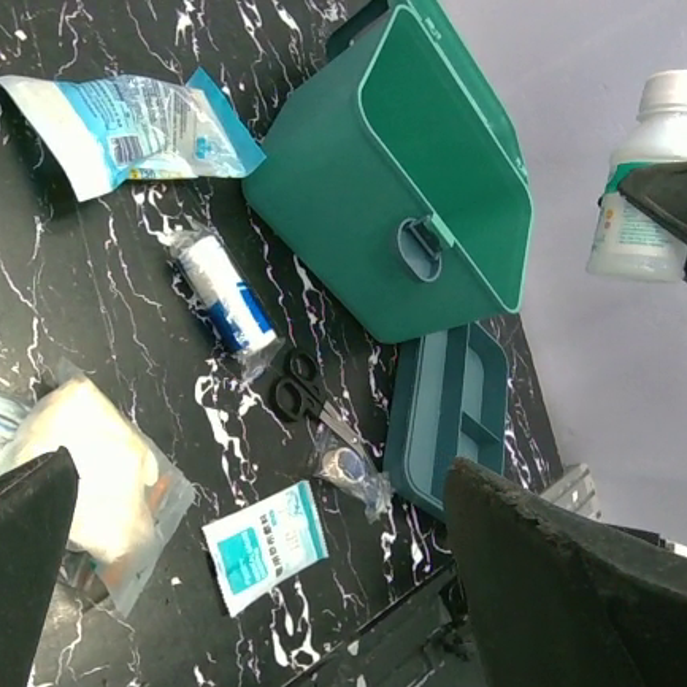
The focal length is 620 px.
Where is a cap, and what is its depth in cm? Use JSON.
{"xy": [681, 88], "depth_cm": 29.7}
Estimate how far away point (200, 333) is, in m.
0.426
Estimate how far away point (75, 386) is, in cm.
32.7
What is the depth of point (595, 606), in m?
0.079
